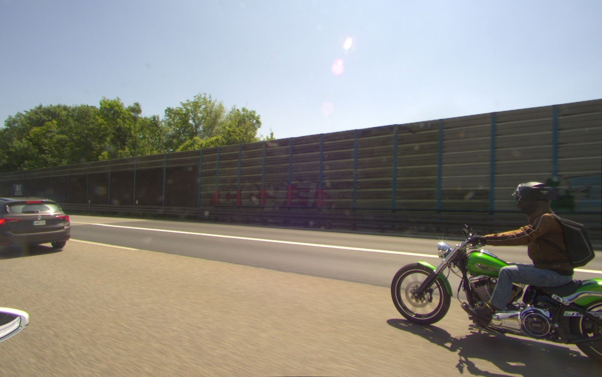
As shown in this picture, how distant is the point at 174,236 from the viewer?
1204 cm

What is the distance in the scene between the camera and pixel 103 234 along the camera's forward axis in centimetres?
1251

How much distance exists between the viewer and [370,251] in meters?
8.83

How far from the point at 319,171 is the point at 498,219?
865 centimetres

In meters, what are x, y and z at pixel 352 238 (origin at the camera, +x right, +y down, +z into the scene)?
(1.95, 1.62, 11.80)

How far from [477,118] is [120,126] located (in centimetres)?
4407

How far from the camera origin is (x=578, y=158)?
1129cm

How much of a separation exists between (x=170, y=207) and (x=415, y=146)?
54.9 feet

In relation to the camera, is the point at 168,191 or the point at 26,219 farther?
the point at 168,191

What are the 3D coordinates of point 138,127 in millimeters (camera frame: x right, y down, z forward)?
(-20671, -8171, 38936)

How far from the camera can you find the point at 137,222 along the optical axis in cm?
1825

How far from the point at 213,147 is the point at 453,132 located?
59.9 feet

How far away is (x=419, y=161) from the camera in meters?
14.2

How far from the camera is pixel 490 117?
42.0 feet

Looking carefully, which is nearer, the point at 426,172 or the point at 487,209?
the point at 487,209

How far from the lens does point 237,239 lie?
1132 centimetres

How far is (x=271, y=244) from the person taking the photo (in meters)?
10.1

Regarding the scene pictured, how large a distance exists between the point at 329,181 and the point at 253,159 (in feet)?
18.4

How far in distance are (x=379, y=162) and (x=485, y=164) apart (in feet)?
14.7

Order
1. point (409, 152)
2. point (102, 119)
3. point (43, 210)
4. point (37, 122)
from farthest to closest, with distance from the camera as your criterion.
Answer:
1. point (37, 122)
2. point (102, 119)
3. point (409, 152)
4. point (43, 210)

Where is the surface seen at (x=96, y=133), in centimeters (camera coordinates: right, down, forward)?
(-2532, -720, 3804)

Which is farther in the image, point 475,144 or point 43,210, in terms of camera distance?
point 475,144

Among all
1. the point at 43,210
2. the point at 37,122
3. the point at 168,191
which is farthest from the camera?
the point at 37,122
